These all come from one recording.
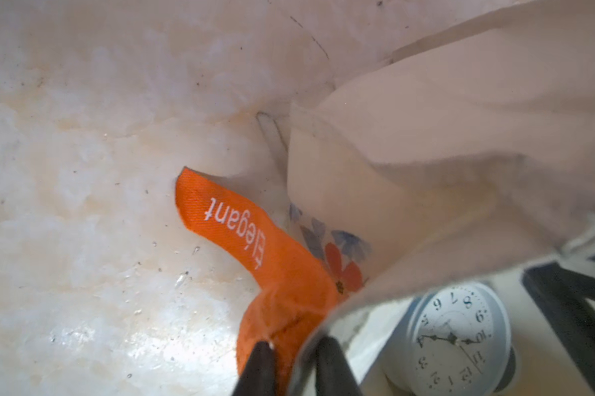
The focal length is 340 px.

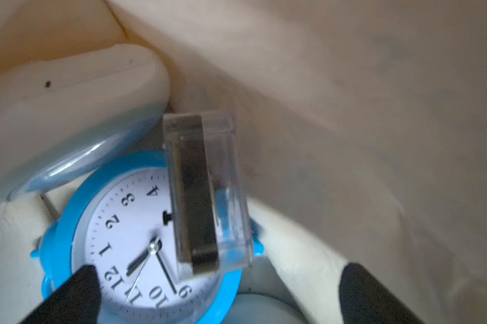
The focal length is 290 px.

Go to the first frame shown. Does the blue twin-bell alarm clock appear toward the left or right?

Right

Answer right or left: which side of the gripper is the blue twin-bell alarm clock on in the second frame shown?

Left

